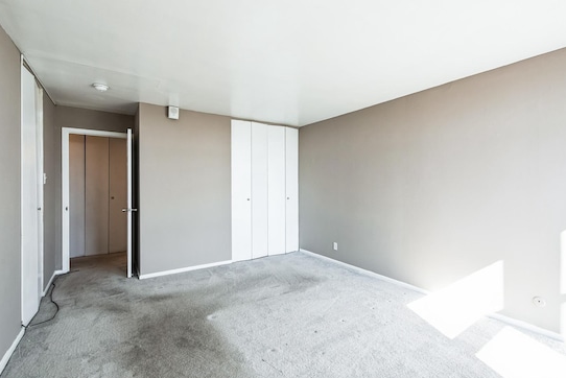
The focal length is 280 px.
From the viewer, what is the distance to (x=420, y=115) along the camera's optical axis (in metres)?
3.28

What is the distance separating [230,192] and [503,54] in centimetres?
391

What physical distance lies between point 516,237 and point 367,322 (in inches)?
63.3

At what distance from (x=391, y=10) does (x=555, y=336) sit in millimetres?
2939

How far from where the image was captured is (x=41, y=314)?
9.52ft

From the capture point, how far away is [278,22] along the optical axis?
6.32ft

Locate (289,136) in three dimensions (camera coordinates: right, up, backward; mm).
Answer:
(145, 1029, -5339)

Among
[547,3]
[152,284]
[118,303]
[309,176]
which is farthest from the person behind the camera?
[309,176]

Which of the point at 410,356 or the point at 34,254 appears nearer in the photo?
the point at 410,356

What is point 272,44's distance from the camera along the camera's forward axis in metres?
2.23

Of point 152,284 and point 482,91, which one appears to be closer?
point 482,91

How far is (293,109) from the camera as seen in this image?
417cm

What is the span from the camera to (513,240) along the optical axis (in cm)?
251

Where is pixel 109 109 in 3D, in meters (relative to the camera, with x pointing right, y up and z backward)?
(-2.63, 1.22, -4.31)

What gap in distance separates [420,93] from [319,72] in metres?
1.40

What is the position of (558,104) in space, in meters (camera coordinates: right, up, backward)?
(2.34, 0.72, -2.22)

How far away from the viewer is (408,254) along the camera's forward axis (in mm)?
3450

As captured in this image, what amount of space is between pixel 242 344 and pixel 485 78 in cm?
338

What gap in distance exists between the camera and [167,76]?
117 inches

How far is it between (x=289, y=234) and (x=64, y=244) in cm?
352

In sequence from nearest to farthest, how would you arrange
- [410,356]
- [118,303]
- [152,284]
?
[410,356] → [118,303] → [152,284]

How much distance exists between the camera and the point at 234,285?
12.1 feet
